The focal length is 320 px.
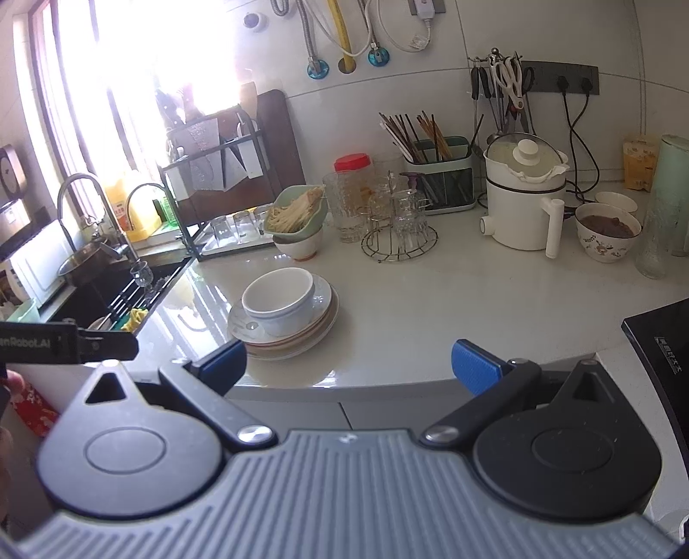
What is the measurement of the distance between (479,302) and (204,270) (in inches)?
26.10

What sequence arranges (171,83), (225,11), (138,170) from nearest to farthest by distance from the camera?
(225,11) → (171,83) → (138,170)

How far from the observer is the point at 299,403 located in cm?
45.1

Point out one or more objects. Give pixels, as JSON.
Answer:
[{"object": "cooktop", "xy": [663, 344]}]

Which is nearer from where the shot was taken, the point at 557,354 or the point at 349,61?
the point at 557,354

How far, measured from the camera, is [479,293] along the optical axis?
0.494 meters

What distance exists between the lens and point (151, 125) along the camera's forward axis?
856 millimetres

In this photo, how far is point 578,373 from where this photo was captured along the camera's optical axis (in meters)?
0.068

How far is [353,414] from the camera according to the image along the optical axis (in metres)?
0.450

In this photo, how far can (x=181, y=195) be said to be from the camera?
729mm

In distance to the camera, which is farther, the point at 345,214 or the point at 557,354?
the point at 345,214

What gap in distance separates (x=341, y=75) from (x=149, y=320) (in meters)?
0.758

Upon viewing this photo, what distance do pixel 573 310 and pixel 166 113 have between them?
92.3 cm

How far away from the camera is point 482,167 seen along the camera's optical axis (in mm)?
736

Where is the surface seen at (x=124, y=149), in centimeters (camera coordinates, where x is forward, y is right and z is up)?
(89.7, -82.0, 41.4)

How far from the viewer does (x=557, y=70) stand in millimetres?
587

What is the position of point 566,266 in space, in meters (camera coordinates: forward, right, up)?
(0.488, 0.406, -0.007)

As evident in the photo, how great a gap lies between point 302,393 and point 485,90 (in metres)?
0.740
